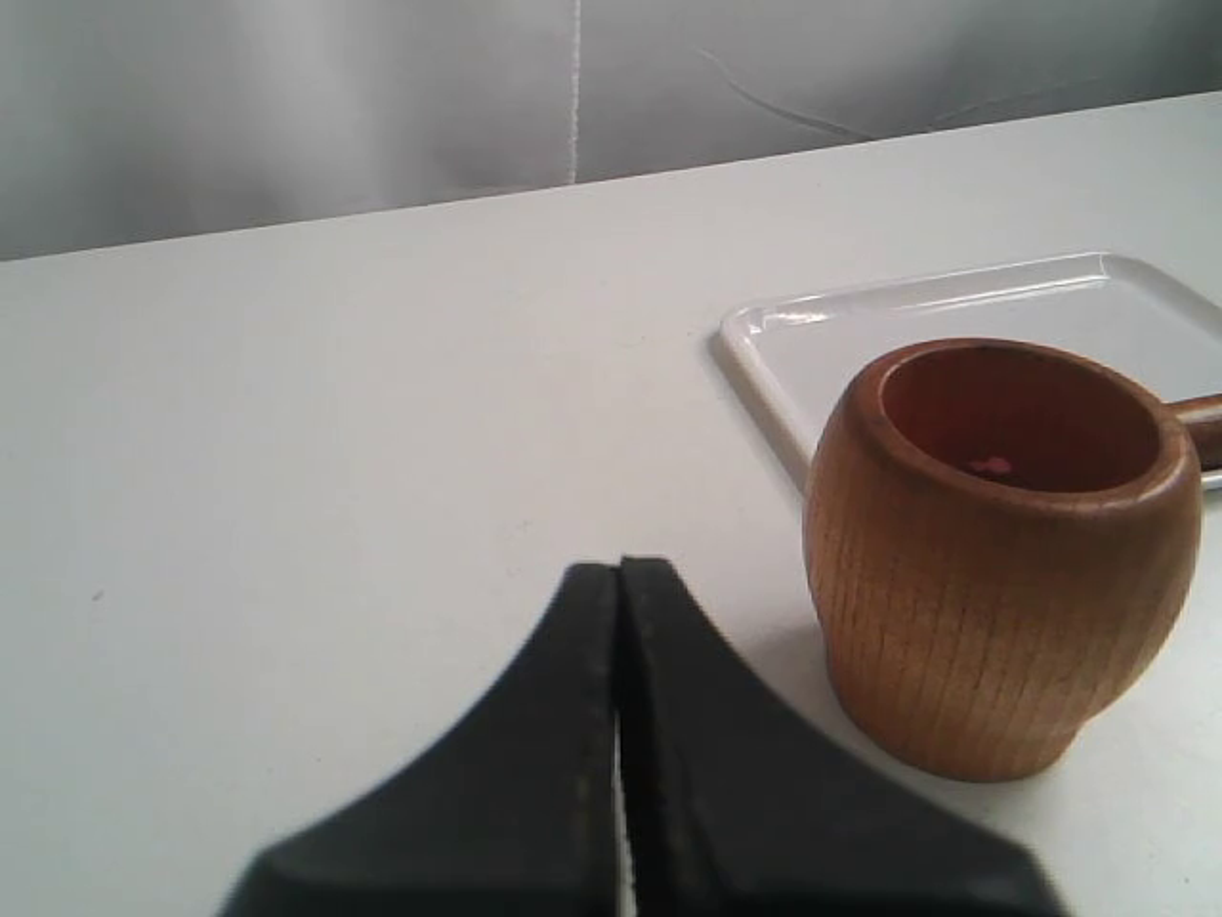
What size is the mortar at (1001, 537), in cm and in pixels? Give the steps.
Real size ≈ 12.9 cm
Edges: (984, 779), (1015, 343)
Size in the image = √((1015 - 984)² + (779 - 343)²) = 437 px
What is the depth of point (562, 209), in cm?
61.1
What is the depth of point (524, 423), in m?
0.441
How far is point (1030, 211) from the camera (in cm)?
56.8
